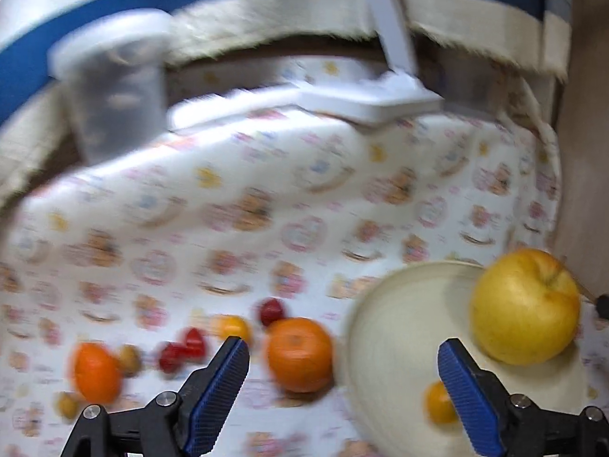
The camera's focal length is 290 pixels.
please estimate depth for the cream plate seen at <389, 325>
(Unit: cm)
Roughly 22.4 centimetres from the viewpoint.
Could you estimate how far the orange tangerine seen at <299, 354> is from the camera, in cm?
It's roughly 16.7 centimetres from the lens.
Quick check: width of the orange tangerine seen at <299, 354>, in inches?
I'd put it at 1.7 inches.
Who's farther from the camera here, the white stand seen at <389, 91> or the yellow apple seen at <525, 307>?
My answer is the white stand.
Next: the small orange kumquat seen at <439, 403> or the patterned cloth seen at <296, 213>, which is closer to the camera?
Going with the small orange kumquat.
